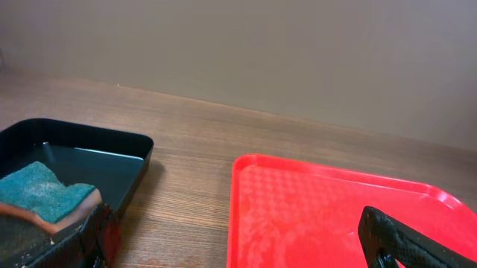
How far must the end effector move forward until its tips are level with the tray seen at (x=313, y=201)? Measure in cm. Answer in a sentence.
For the fingertips to be even with the tray seen at (x=313, y=201), the arm must advance 21.5 cm.
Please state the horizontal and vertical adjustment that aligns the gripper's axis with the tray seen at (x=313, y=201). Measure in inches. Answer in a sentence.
The sideways and vertical offset from the gripper's axis to the tray seen at (x=313, y=201) is 4.5 in to the right and 7.1 in down.
